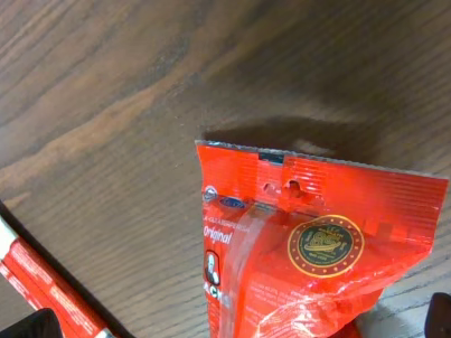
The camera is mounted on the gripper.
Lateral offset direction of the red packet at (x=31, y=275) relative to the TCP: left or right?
Left.

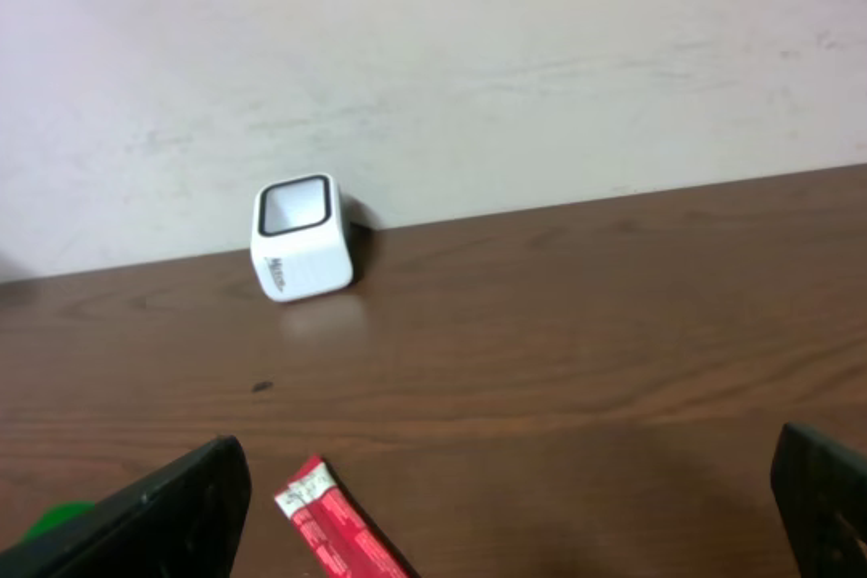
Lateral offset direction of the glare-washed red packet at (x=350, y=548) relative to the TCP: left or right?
Left.

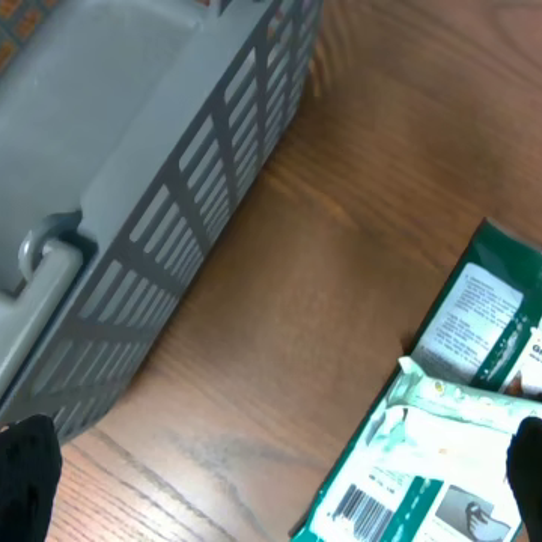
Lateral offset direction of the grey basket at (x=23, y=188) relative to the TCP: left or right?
Left.

